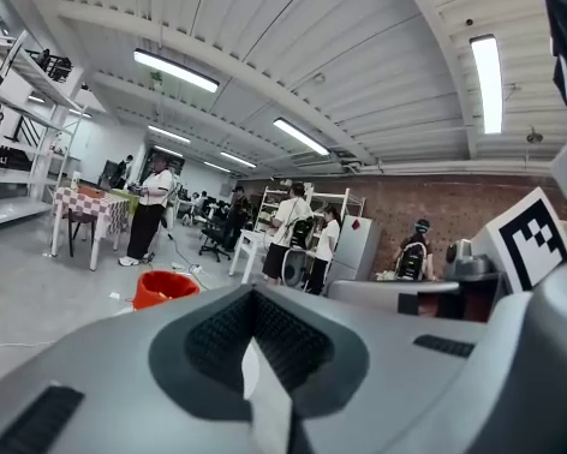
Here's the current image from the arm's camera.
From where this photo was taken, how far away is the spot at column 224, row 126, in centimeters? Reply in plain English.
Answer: The depth of the spot at column 224, row 126 is 341.3 cm.
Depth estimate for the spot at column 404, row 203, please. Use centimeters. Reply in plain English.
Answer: The spot at column 404, row 203 lies at roughly 294.6 cm from the camera.
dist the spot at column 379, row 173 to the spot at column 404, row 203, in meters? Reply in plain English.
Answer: The distance separating the spot at column 379, row 173 and the spot at column 404, row 203 is roughly 0.709 m.
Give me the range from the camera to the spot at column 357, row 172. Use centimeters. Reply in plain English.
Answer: Along the camera's viewing axis, the spot at column 357, row 172 is 351.5 cm out.
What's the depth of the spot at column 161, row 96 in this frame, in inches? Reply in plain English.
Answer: The z-distance from the camera to the spot at column 161, row 96 is 95.9 in.
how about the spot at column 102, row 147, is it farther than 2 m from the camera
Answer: yep
